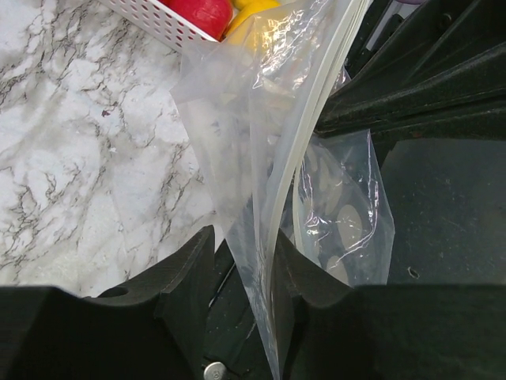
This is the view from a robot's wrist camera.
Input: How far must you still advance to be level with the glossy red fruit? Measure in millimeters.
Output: 310
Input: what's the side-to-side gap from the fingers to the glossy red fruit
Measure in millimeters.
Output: 46 left
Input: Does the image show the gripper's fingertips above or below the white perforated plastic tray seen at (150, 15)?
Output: below
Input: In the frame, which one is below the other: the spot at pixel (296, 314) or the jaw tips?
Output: the spot at pixel (296, 314)
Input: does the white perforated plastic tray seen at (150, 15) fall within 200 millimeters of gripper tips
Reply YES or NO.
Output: NO
